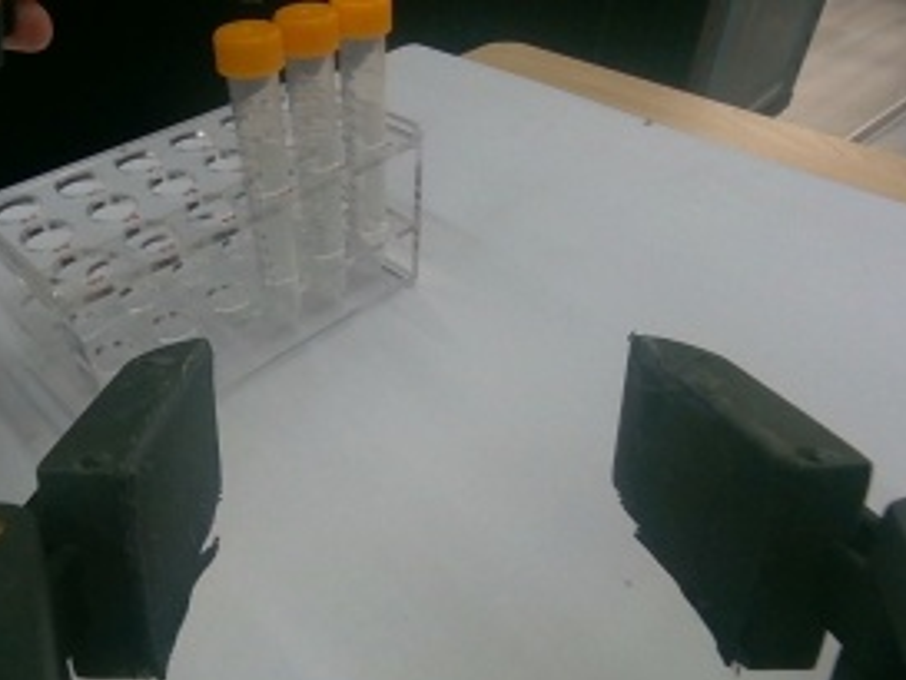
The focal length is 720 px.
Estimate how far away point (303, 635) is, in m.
0.21
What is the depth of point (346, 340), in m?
0.30
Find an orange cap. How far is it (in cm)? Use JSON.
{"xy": [243, 41], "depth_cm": 21.6}
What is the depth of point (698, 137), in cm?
42.1
